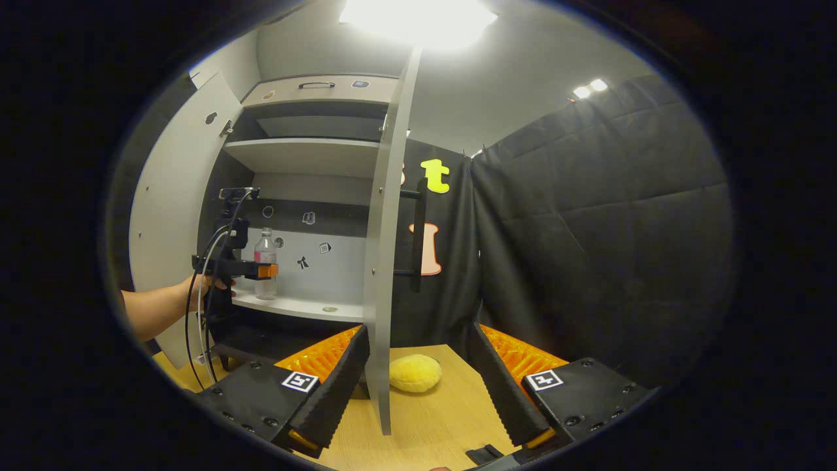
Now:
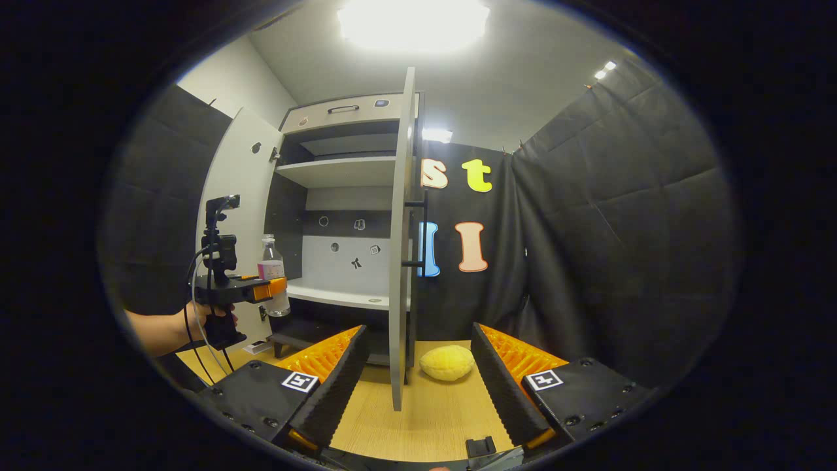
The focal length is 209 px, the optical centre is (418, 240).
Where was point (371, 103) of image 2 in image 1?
[348, 83]
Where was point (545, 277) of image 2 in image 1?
[501, 282]
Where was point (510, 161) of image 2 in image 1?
[469, 165]
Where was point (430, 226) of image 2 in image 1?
hidden
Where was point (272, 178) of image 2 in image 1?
[218, 155]
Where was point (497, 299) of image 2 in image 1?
[450, 304]
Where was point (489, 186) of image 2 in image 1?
[446, 187]
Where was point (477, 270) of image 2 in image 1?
[430, 273]
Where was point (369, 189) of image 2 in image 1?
[324, 178]
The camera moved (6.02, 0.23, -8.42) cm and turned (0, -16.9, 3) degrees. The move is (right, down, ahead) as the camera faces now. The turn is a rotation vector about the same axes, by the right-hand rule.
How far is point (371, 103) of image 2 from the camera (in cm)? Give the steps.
Match in image 1: (348, 83)
Lens distortion: too large to triangulate
Depth by eye ≈ 56.7 cm
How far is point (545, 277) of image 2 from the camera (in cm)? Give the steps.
Match in image 1: (501, 282)
Lens distortion: too large to triangulate
Depth by eye ≈ 92.2 cm
